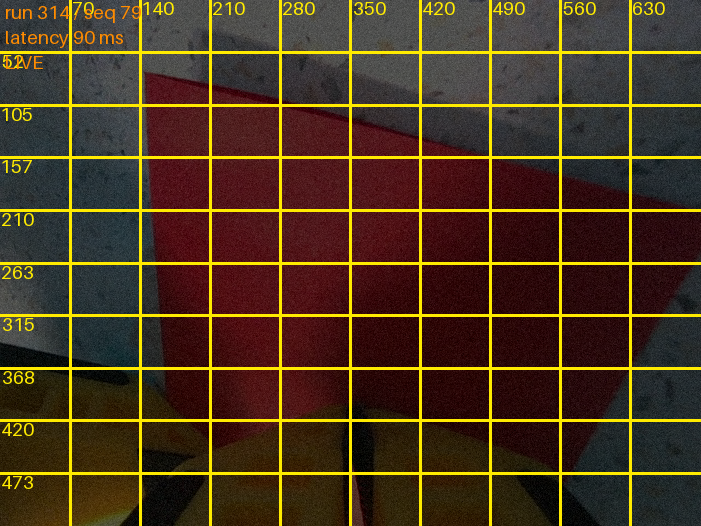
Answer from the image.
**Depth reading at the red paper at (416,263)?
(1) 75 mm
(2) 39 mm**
1

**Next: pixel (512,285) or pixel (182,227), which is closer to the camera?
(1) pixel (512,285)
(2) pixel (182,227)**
1

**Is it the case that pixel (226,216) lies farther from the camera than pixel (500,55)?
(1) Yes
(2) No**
1

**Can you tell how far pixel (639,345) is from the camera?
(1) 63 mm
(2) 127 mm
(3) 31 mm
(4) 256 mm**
1

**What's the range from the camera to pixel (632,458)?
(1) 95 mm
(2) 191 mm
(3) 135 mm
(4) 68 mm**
4

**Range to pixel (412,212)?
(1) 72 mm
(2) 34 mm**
1

